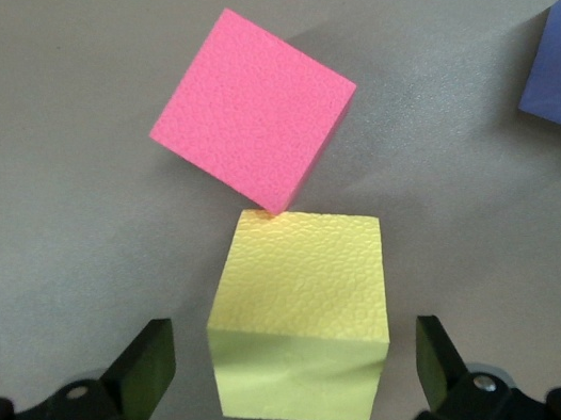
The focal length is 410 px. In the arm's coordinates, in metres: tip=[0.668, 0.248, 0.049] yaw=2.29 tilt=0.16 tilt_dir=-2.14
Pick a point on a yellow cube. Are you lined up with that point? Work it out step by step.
Yellow cube: pixel (298, 336)
Spot straight below the gripper: (295, 323)
Offset right in the image ≈ 0.004 m
Offset up in the image ≈ 0.006 m, ignoring height (the point only appears below the landing spot because of the viewpoint)
Image right, in the arm's axes = (cos(yaw), sin(yaw)) = (cos(2.29), sin(2.29)) = (-0.659, 0.752)
Image up, in the arm's axes = (-sin(yaw), cos(yaw)) = (-0.752, -0.659)
Move = offset right × image right + offset up × image up = 0.004 × (-0.659, 0.752) + 0.006 × (-0.752, -0.659) = (-0.007, -0.001) m
Target = tip + move = (0.668, 0.248) + (-0.007, -0.001) = (0.661, 0.247) m
Distance to move = √((-0.007)² + (-0.001)²) = 0.007 m
Lined up (within 0.02 m)? 0.007 < 0.02, so yes
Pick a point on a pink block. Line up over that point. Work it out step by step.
Pink block: pixel (253, 112)
Spot straight below the gripper: (295, 323)
Offset right in the image ≈ -0.015 m
Offset up in the image ≈ 0.084 m
Image right, in the arm's axes = (cos(yaw), sin(yaw)) = (cos(2.29), sin(2.29)) = (-0.659, 0.752)
Image up, in the arm's axes = (-sin(yaw), cos(yaw)) = (-0.752, -0.659)
Move = offset right × image right + offset up × image up = -0.015 × (-0.659, 0.752) + 0.084 × (-0.752, -0.659) = (-0.053, -0.067) m
Target = tip + move = (0.668, 0.248) + (-0.053, -0.067) = (0.615, 0.181) m
Distance to move = √((-0.053)² + (-0.067)²) = 0.085 m
Lined up before moving (within 0.02 m)? 0.085 ≥ 0.02, so no
